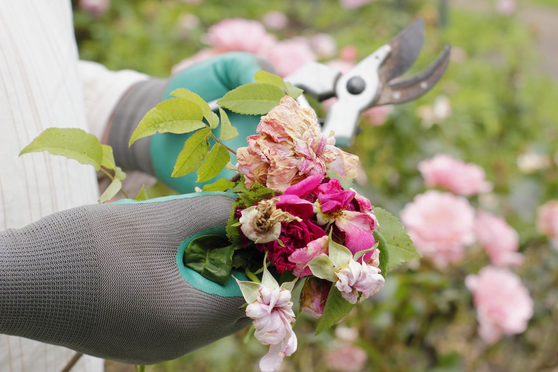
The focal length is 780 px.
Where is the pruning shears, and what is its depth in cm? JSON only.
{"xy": [368, 82], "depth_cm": 57.3}
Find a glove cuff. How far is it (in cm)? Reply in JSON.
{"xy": [130, 123], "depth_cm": 62.5}
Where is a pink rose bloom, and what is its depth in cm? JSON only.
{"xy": [291, 149], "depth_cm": 40.2}
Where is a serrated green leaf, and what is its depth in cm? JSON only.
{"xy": [69, 145], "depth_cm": 42.4}
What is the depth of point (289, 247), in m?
0.398
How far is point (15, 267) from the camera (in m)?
0.389
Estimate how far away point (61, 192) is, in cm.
48.0
